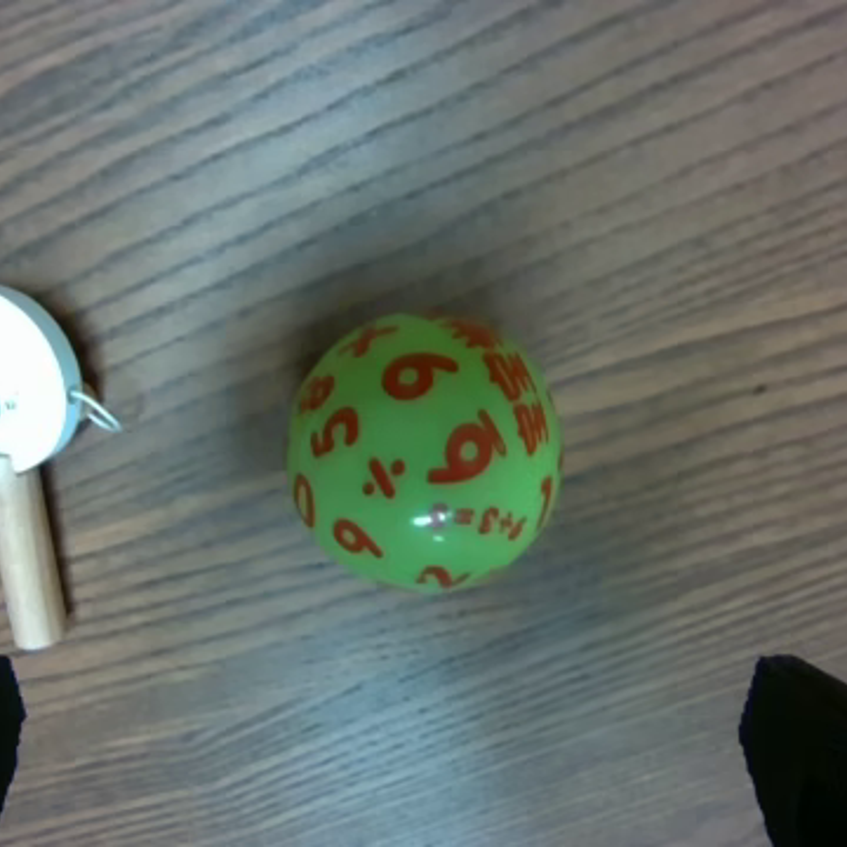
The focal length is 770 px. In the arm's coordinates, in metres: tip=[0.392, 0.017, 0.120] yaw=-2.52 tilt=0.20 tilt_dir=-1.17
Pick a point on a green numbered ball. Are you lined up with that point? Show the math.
Green numbered ball: pixel (427, 424)
Spot straight below the gripper: (357, 517)
Error right in the picture ≈ 0.013 m
Error up in the picture ≈ 0.020 m
Picture right, in the arm's axes = (cos(yaw), sin(yaw)) = (cos(-2.52), sin(-2.52)) = (-0.813, -0.582)
Picture up, in the arm's axes = (-sin(yaw), cos(yaw)) = (0.582, -0.813)
Move = error right × picture right + error up × picture up = 0.013 × (-0.813, -0.582) + 0.020 × (0.582, -0.813) = (0.001, -0.024) m
Goal = tip + move = (0.392, 0.017) + (0.001, -0.024) = (0.393, -0.007) m
Length of the move = √(0.001² + (-0.024)²) = 0.024 m
Lined up (within 0.02 m)? 0.024 ≥ 0.02, so no
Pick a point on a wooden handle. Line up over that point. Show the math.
Wooden handle: pixel (12, 490)
Spot straight below the gripper: (357, 517)
Error right in the picture ≈ -0.093 m
Error up in the picture ≈ -0.011 m, ignoring height (the point only appears above the landing spot because of the viewpoint)
Picture right, in the arm's axes = (cos(yaw), sin(yaw)) = (cos(-2.52), sin(-2.52)) = (-0.813, -0.582)
Picture up, in the arm's axes = (-sin(yaw), cos(yaw)) = (0.582, -0.813)
Move = error right × picture right + error up × picture up = -0.093 × (-0.813, -0.582) + (-0.011) × (0.582, -0.813) = (0.069, 0.063) m
Goal = tip + move = (0.392, 0.017) + (0.069, 0.063) = (0.461, 0.080) m
Length of the move = √(0.069² + 0.063²) = 0.093 m
Lined up before the move (within 0.02 m)? 0.093 ≥ 0.02, so no
